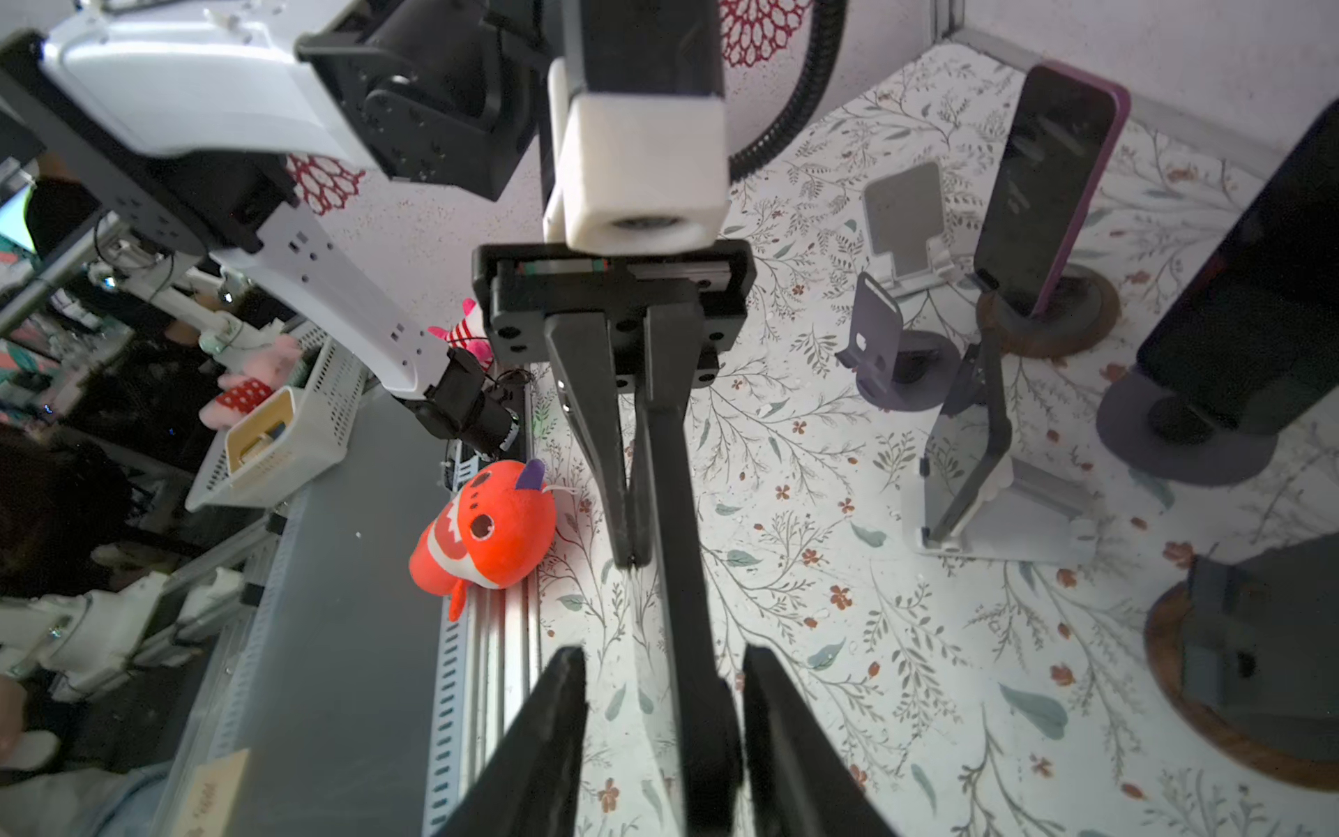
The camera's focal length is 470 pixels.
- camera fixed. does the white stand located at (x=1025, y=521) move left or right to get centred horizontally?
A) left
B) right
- A)
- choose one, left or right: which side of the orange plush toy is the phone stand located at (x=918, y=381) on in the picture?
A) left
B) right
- B)
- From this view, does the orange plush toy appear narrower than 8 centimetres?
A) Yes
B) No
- B)
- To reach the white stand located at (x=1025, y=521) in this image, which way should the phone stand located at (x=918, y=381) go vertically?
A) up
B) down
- B)
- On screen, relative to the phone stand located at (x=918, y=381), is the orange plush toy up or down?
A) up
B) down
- B)
